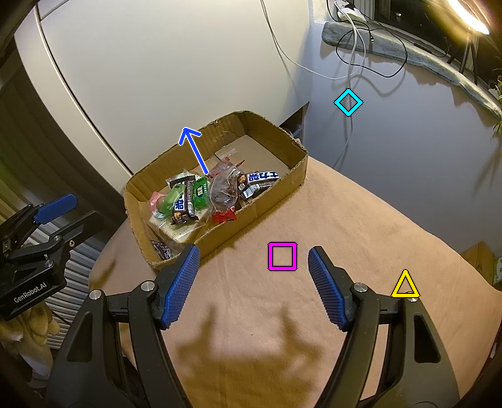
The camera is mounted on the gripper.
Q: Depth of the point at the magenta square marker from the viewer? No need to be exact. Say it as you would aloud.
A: Twenty-four centimetres
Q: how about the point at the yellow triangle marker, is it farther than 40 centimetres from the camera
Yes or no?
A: No
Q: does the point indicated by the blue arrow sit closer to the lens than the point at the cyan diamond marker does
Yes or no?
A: Yes
